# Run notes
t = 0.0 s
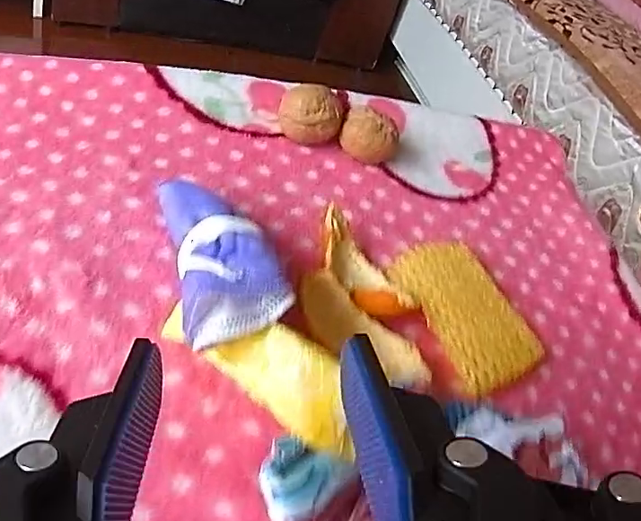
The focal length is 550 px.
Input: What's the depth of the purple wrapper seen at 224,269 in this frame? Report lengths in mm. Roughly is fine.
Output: 192 mm
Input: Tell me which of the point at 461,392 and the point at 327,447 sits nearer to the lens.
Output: the point at 327,447
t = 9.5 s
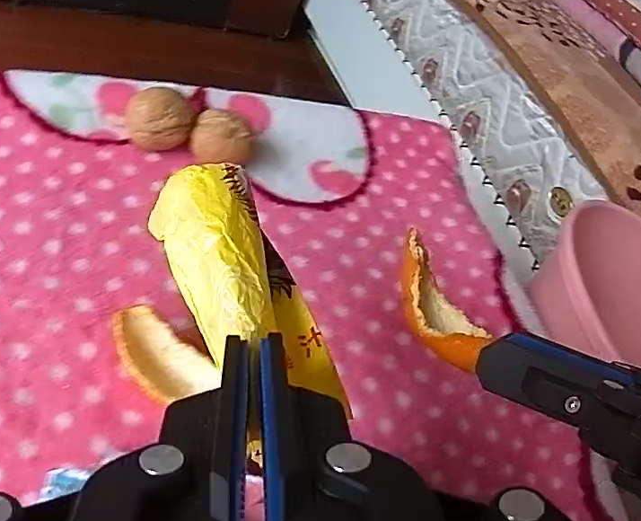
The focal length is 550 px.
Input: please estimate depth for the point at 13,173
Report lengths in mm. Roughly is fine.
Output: 250 mm
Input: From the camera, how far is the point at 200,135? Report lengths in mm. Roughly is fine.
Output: 294 mm
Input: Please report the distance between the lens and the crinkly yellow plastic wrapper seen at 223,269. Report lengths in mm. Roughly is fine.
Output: 144 mm
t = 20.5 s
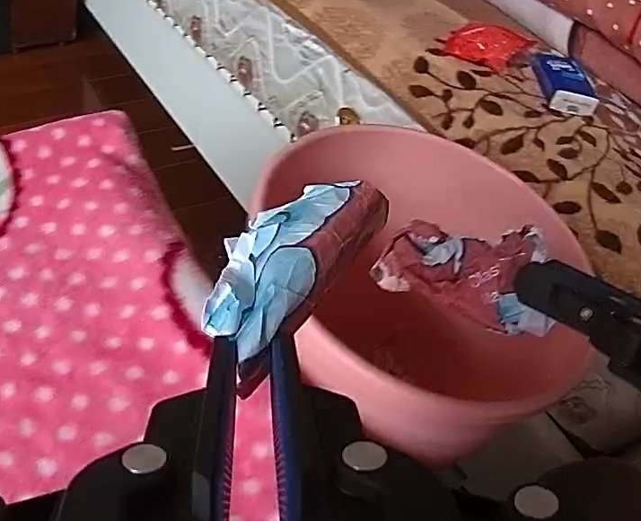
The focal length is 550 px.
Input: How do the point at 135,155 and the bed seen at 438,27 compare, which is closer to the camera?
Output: the point at 135,155
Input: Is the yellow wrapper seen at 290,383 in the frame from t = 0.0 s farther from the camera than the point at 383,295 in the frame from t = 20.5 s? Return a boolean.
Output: false
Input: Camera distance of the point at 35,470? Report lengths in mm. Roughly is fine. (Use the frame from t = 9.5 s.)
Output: 175 mm
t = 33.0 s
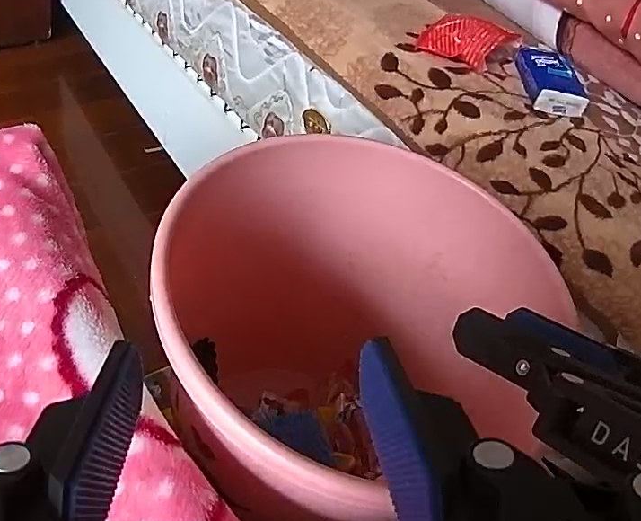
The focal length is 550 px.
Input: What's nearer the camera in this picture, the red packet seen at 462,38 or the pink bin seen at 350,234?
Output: the pink bin
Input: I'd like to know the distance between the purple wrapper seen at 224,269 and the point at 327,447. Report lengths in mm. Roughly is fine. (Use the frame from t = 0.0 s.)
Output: 71 mm
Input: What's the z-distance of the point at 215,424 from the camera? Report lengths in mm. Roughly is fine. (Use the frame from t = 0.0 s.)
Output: 198 mm
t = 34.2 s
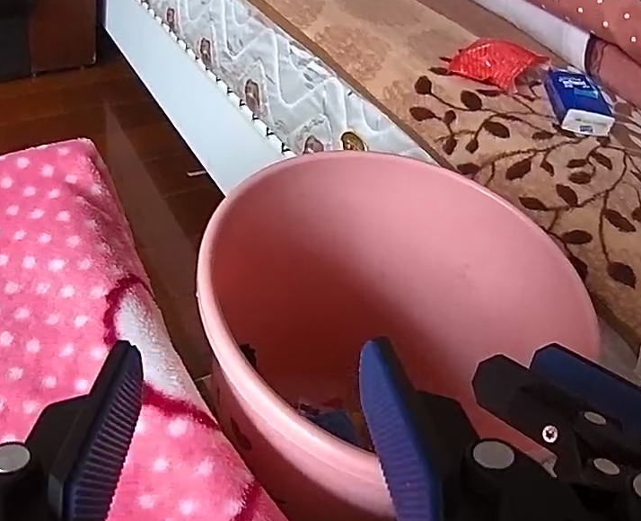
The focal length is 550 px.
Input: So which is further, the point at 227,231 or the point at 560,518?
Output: the point at 227,231
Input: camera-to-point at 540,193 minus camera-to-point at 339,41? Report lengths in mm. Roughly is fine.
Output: -145 mm
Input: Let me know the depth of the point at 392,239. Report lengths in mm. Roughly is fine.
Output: 393 mm
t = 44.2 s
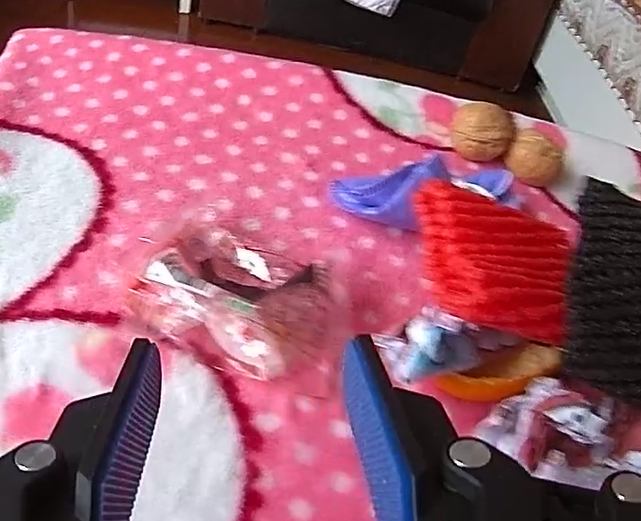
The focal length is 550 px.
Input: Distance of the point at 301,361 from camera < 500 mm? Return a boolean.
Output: true
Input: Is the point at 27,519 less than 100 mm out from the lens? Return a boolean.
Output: true
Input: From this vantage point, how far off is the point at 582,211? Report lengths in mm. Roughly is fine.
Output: 199 mm
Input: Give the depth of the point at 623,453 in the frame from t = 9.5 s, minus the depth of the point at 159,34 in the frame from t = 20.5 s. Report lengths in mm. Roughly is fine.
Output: -836 mm
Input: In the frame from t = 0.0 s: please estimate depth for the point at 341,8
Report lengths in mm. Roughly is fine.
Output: 1352 mm
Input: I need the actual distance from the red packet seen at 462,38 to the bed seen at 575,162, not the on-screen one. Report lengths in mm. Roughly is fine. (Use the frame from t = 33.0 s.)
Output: 160 mm
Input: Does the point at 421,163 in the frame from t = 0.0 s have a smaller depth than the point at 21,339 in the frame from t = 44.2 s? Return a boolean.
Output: false
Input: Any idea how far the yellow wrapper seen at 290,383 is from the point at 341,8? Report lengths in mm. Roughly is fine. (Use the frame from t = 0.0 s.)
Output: 1371 mm
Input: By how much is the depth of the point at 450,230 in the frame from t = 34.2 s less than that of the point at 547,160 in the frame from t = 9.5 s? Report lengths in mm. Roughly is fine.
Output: 332 mm
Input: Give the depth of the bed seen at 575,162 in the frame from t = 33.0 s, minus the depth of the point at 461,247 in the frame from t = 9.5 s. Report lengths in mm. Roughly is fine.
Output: 88 mm
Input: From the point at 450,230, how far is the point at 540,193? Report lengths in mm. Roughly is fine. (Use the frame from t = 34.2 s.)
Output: 117 mm
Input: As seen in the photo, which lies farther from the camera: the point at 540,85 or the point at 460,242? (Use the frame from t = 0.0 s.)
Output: the point at 540,85
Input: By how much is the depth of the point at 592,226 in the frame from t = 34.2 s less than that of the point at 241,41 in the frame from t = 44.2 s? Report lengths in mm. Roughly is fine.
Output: 950 mm
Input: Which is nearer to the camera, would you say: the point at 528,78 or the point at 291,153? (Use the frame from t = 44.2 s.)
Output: the point at 291,153
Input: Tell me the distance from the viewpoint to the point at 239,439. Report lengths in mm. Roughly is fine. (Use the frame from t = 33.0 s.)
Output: 194 mm
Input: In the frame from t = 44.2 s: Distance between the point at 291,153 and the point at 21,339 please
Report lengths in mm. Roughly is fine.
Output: 169 mm
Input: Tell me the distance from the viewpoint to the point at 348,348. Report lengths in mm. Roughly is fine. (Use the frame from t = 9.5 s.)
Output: 271 mm
